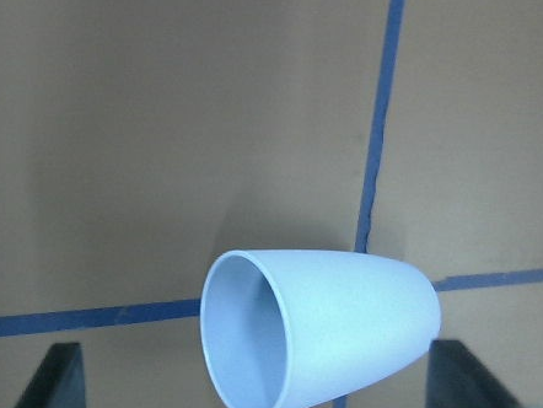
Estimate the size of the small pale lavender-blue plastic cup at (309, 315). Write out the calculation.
True size ≈ 12.1 cm
Endpoints: (204, 351), (426, 277)
Size in the image = √((426 - 204)² + (351 - 277)²) = 234 px
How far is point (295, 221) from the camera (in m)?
0.31
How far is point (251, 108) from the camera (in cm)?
28.9
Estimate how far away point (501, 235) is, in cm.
38.1
